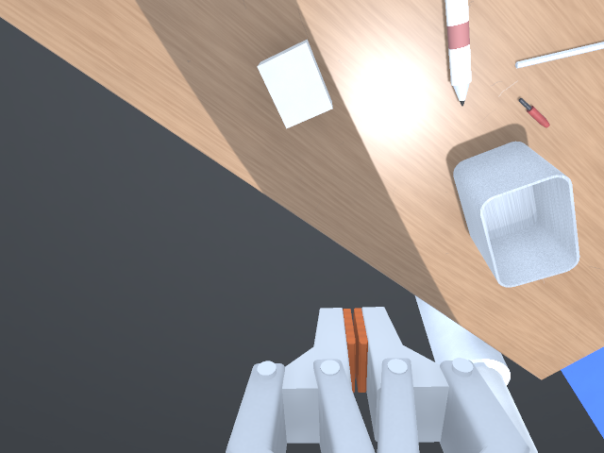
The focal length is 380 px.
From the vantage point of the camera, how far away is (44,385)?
7.103ft

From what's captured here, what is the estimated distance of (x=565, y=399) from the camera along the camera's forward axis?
2047 millimetres

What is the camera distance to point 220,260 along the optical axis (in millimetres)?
1626

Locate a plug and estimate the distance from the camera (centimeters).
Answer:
(535, 113), 33.5 centimeters

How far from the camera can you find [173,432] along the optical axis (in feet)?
7.82

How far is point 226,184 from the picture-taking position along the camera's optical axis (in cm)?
142.7

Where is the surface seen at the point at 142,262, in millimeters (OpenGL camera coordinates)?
(-694, -159, -1649)

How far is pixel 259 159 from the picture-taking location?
376 mm

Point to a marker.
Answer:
(459, 46)

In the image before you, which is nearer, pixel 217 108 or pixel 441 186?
pixel 217 108

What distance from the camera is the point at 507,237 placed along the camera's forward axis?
0.41 metres

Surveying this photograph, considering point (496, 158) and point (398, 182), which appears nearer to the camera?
point (496, 158)

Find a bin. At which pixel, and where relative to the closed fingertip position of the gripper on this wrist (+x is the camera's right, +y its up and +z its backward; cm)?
(520,216), offset (21.3, 4.4, -27.7)

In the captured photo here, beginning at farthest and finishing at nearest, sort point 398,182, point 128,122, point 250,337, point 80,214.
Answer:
1. point 250,337
2. point 80,214
3. point 128,122
4. point 398,182

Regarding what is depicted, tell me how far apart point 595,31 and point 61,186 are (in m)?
1.64

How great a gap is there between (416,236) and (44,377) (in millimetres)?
2471

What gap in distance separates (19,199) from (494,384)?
173.3 cm

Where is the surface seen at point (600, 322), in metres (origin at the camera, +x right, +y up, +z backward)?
(0.377, -0.121, -0.476)

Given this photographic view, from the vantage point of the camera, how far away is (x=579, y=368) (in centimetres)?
64.9

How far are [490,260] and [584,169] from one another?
0.445 feet

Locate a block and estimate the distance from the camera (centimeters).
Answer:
[295,84], 31.5 centimeters
